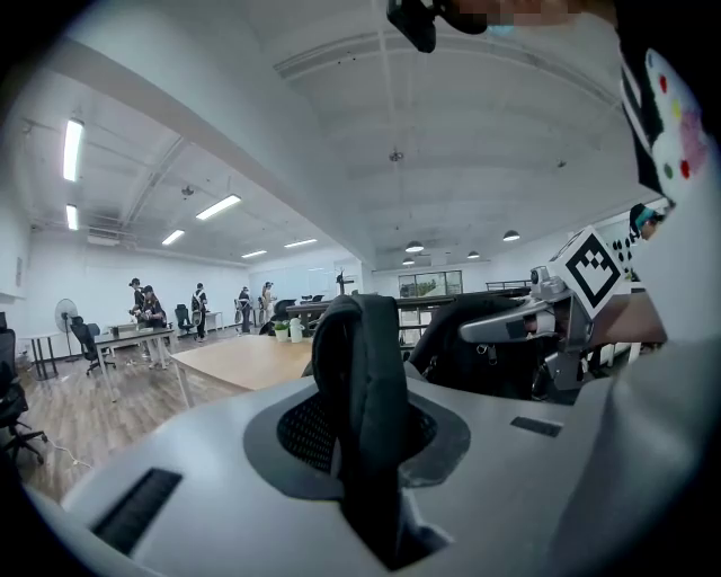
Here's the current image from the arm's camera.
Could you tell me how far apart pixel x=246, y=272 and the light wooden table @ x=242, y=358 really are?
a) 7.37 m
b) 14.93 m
a)
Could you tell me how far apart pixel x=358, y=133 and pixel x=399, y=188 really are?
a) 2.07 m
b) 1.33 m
a)
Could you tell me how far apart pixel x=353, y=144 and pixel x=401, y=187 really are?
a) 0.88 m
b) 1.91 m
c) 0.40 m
b)
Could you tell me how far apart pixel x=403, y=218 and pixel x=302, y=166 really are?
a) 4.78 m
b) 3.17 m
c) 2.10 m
a)
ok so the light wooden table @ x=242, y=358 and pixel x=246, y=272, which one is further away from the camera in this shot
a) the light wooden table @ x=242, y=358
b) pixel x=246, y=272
b)
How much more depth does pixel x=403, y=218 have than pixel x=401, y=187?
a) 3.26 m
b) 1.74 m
b)
